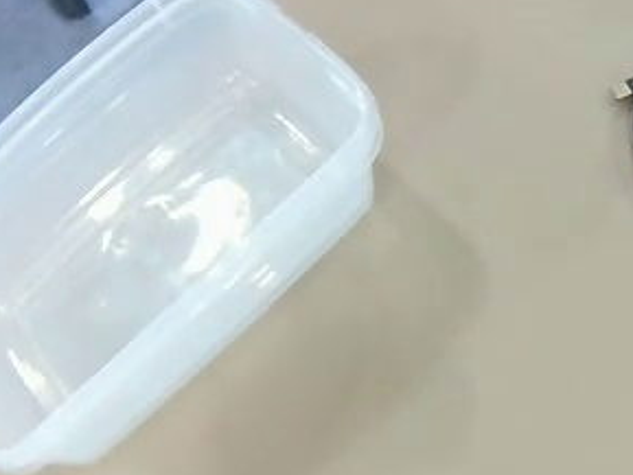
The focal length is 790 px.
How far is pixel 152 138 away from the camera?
61.9 cm

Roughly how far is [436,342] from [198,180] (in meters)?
0.223

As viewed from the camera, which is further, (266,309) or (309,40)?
(266,309)

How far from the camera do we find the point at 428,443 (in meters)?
0.496

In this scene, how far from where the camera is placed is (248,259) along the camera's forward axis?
460 mm

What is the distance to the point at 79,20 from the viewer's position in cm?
198.3

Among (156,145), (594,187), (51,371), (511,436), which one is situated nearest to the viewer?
(511,436)

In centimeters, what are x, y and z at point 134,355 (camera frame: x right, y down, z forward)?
(-10.6, 6.6, 44.7)

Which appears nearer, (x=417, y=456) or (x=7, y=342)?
(x=417, y=456)

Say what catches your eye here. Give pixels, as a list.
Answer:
- clear plastic bin (342, 110)

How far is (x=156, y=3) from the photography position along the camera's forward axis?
0.545m

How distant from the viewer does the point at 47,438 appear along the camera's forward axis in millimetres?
439

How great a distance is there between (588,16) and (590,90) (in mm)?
74

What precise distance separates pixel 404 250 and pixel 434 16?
0.209 metres

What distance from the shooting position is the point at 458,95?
0.595 m

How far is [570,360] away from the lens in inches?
19.47

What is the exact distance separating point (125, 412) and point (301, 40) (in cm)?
26.4

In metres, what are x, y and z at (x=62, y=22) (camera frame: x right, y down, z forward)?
(-0.681, -0.572, 1.997)
